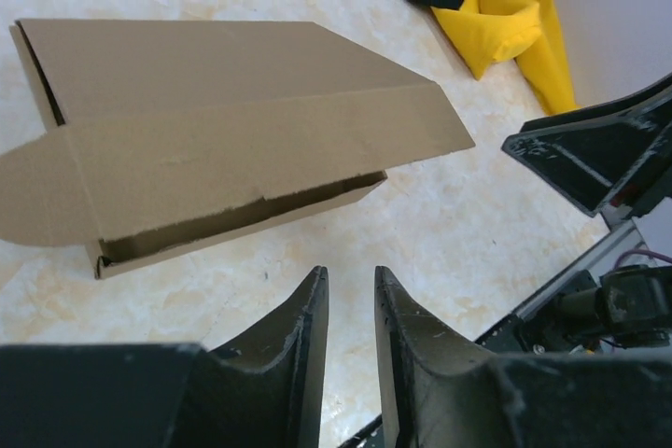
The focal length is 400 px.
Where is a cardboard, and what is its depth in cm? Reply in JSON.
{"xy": [230, 126], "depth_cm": 21.3}
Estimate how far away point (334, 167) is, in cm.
23.4
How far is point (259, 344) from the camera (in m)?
0.08
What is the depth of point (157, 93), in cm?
24.4
